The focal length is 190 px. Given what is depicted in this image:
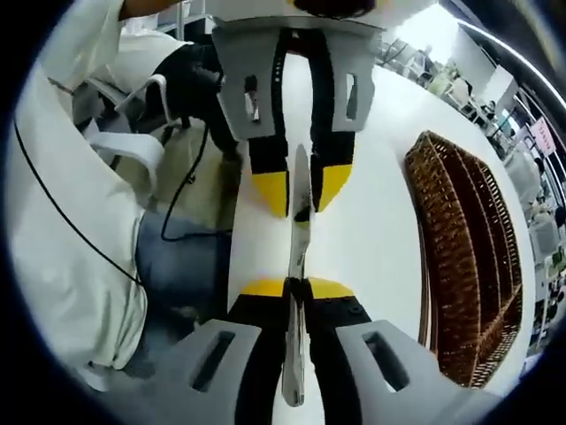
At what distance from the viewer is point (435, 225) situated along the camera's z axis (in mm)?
149

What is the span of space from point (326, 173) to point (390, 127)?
21.7 centimetres

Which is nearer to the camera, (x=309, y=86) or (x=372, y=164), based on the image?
(x=372, y=164)

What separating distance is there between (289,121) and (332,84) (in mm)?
134

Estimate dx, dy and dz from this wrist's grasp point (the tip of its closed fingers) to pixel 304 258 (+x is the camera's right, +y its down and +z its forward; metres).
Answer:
(-0.003, -0.010, 0.006)

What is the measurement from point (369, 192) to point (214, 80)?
680 mm

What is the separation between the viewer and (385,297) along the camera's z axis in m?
0.13

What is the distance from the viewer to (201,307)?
0.916 ft

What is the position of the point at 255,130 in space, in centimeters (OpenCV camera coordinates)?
(-1.9, -3.4, 9.0)

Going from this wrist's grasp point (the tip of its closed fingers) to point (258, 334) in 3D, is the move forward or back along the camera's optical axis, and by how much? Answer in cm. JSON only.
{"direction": "back", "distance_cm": 7.2}

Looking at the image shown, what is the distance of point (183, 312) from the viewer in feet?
0.88

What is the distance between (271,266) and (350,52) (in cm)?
13.9

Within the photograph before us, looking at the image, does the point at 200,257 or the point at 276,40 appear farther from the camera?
the point at 200,257

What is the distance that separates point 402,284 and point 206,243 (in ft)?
1.04

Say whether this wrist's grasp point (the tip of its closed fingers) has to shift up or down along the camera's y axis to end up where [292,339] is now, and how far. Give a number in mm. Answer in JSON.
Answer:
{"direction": "down", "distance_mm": 38}

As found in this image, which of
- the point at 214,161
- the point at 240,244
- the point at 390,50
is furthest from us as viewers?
the point at 390,50

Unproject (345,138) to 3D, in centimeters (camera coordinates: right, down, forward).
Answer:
(3.0, -3.4, 10.2)

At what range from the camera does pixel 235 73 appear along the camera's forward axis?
0.228 feet

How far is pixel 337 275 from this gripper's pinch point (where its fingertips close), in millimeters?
23

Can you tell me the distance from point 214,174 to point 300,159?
2.948ft

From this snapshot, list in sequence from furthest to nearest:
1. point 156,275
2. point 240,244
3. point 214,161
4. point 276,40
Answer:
point 214,161
point 156,275
point 240,244
point 276,40

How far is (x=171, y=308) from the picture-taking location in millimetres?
259

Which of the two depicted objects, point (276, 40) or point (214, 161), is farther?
point (214, 161)

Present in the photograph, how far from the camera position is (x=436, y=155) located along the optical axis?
15.5 cm

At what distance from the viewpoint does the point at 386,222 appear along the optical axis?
16.4cm

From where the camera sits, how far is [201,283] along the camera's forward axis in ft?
0.91

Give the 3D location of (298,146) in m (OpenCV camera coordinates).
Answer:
(0.006, -0.053, 0.188)
